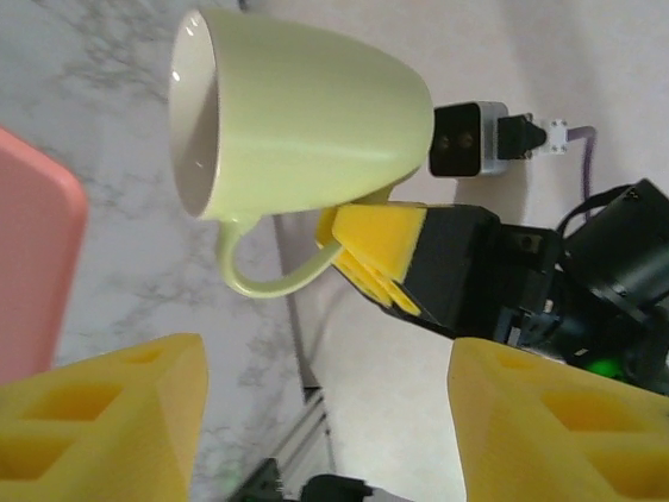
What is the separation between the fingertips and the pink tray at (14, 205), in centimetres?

32.3 centimetres.

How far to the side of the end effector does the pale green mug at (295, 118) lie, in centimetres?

Left by 1.3 centimetres.

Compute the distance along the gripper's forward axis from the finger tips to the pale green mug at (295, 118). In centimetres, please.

9.2 centimetres.

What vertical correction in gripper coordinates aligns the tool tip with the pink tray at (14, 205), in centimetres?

Down by 8.3 centimetres.

